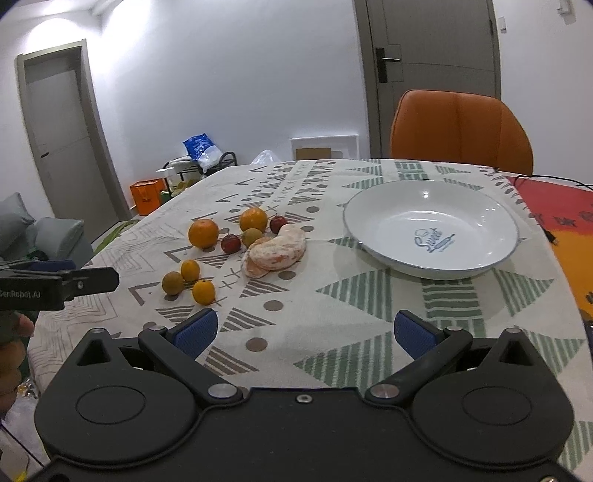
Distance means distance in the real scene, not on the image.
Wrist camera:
Q: How far is the spot at <101, 173> to the spot at <174, 68>?
A: About 132 cm
Q: How far is the spot at <133, 250> to the spot at <226, 59>?
A: About 180 cm
Q: How far is the spot at <390, 241> to the spot at <446, 119>?
A: About 63 cm
Q: Can you see whether the spot at <446, 119> or the spot at <165, 36> is farther from the camera?
A: The spot at <165, 36>
Q: Estimate the camera's range to the spot at <174, 68>.
A: About 168 cm
Q: Estimate the distance between the camera and the spot at <101, 173>.
A: About 218 cm
